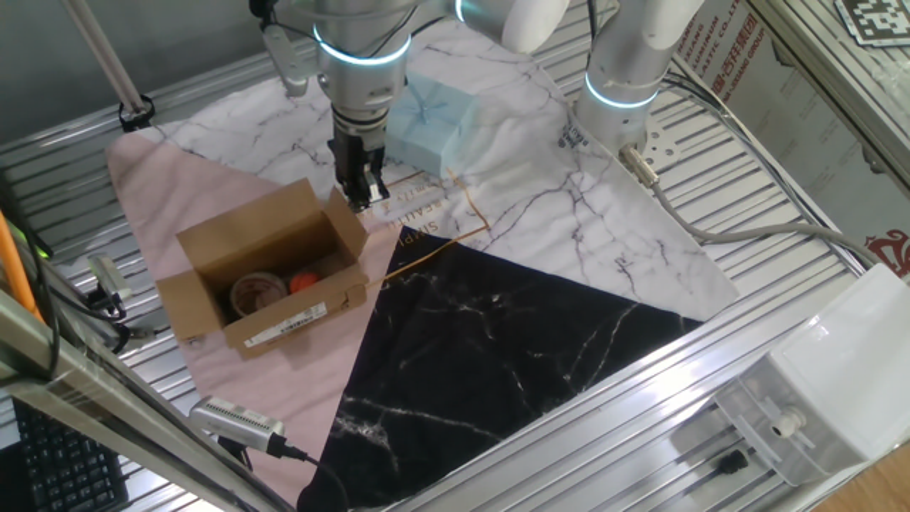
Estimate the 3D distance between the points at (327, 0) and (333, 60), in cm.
7.0
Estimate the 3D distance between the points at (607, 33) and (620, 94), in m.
0.104
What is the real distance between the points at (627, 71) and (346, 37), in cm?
53.6
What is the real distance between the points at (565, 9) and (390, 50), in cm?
18.4
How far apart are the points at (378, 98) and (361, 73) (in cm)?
4.4
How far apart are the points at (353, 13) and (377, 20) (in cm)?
2.4
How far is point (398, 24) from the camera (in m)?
0.643
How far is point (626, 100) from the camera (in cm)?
107.0
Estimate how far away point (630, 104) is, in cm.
107.9
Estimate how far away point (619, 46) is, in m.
0.990
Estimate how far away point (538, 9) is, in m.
0.629
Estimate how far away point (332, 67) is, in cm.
68.4
